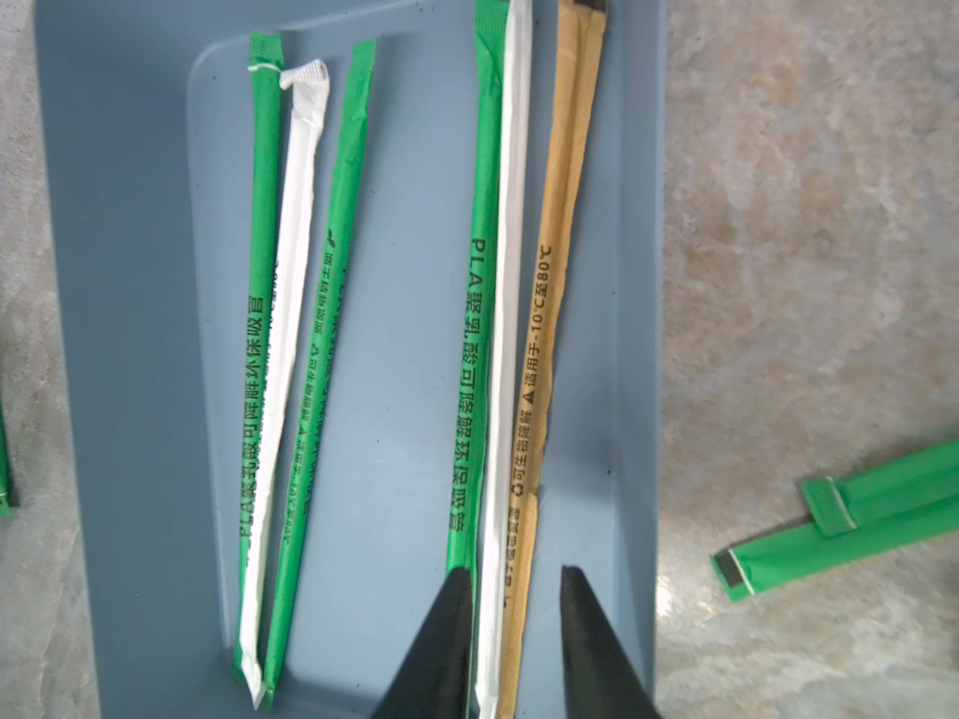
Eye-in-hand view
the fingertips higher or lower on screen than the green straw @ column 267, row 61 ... lower
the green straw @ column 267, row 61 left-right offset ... 3.6 inches to the left
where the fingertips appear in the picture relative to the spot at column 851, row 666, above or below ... above
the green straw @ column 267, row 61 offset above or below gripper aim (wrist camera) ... 4.4 inches up
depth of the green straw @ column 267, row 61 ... 5.5 inches
